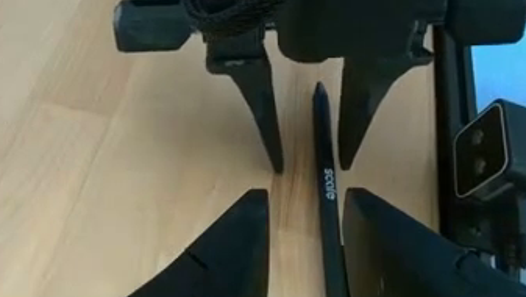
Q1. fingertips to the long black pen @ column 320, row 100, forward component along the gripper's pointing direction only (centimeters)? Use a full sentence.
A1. Along the tool axis, the long black pen @ column 320, row 100 sits beyond the tool tip by 20.1cm.

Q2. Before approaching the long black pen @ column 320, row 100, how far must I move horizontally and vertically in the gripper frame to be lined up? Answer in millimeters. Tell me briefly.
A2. You'd move 28mm right and 32mm down.

